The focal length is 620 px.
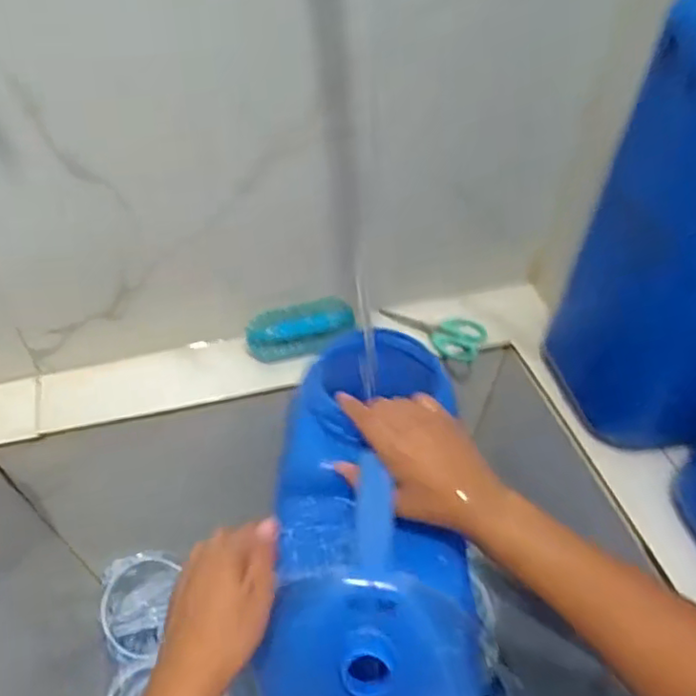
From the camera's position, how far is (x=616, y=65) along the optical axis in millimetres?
570

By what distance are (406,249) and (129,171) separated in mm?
316

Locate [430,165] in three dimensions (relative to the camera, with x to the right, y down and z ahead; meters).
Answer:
(0.082, -0.189, 0.658)

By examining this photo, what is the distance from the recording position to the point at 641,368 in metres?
0.58

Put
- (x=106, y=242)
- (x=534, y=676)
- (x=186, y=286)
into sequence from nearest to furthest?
(x=106, y=242)
(x=186, y=286)
(x=534, y=676)

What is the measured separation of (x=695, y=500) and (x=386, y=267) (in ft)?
1.22

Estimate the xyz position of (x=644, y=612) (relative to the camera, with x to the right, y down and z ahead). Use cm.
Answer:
(17.2, 15.5, 38.1)

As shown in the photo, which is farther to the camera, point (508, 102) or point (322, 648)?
point (508, 102)

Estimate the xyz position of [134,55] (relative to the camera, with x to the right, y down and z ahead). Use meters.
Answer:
(-0.172, -0.234, 0.485)

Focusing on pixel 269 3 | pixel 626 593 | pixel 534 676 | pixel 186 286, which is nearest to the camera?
pixel 626 593

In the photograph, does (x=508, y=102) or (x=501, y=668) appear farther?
(x=501, y=668)

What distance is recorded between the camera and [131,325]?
0.65 metres

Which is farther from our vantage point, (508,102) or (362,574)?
(508,102)

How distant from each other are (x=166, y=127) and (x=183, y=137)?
0.055ft

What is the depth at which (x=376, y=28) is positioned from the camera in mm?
591

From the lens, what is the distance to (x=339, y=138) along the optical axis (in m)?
0.64

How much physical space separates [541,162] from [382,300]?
0.22 meters

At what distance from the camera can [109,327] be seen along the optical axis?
0.65 meters

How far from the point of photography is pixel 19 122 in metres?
0.47

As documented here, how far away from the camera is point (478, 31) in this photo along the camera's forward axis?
0.58 m

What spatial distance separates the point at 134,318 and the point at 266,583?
353 millimetres

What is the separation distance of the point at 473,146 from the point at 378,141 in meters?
0.10

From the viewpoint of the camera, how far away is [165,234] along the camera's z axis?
1.906 feet
